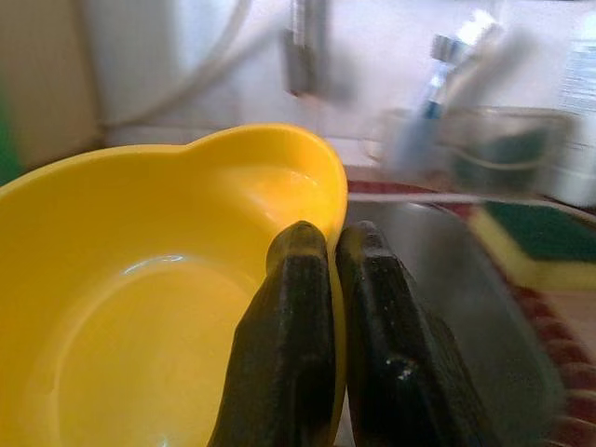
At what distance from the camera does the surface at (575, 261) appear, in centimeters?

26.2cm

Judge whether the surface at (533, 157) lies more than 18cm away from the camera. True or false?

true

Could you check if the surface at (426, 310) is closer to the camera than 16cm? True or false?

true

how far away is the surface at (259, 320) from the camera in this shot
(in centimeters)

6.4cm

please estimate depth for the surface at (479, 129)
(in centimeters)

37.9cm

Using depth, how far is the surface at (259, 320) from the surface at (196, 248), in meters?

0.088m

